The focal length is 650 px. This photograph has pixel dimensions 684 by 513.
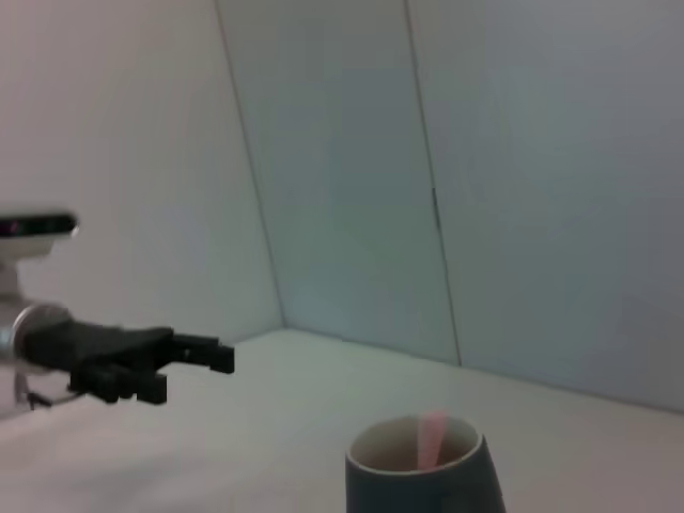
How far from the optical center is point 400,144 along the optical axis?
2.380ft

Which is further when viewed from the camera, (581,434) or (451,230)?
(451,230)

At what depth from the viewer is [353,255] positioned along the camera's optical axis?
852mm

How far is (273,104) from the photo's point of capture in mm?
918

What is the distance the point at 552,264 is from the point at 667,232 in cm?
11.4

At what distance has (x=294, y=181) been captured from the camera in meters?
0.923

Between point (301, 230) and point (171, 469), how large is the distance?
428 millimetres

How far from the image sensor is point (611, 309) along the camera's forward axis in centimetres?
55.9

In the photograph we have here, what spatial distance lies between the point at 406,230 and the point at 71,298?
0.466 metres

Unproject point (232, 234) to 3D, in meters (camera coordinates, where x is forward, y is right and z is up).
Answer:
(1.004, -0.181, 0.036)

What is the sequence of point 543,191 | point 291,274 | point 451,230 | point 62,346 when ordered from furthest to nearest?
point 291,274 > point 451,230 > point 543,191 > point 62,346

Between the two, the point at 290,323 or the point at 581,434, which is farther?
the point at 290,323

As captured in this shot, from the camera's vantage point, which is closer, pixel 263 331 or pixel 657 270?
pixel 657 270

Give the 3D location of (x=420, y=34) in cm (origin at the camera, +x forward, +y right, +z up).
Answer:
(66.2, 7.2, 22.7)

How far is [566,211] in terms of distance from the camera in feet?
1.878

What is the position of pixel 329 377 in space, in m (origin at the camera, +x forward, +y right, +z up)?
(0.774, -0.023, -0.143)

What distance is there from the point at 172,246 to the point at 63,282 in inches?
6.09

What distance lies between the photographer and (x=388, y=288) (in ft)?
2.656

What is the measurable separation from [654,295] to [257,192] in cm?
64.4

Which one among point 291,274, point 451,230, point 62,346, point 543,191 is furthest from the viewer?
point 291,274

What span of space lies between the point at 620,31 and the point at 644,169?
0.107 m

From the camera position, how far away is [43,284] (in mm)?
857

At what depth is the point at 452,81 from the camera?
0.642 metres
